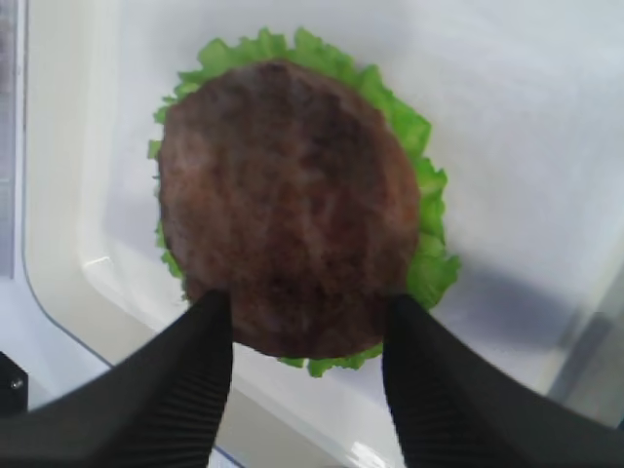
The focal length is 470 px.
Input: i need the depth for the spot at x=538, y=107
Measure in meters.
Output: Looking through the camera, the spot at x=538, y=107 is about 0.134 m away.
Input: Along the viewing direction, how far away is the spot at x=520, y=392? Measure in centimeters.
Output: The camera is separated from the spot at x=520, y=392 by 7.5 cm.
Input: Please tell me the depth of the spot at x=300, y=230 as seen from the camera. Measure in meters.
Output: In this image, the depth of the spot at x=300, y=230 is roughly 0.126 m.
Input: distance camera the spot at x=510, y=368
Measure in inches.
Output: The spot at x=510, y=368 is at a depth of 6.2 in.
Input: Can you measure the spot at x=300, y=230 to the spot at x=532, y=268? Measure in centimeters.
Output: distance from the spot at x=300, y=230 to the spot at x=532, y=268 is roughly 7.3 cm
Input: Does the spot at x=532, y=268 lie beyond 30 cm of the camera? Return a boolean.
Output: False
